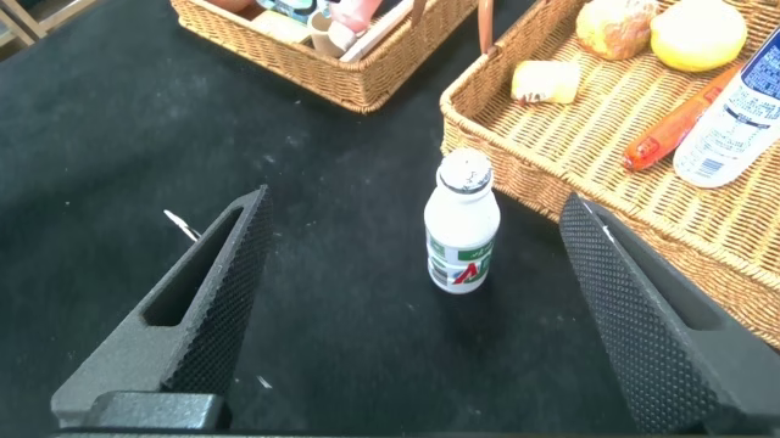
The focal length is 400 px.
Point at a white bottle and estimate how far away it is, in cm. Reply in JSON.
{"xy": [461, 208], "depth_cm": 24.4}
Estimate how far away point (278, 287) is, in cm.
36.8
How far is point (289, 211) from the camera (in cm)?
40.9
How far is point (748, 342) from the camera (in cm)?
7.5
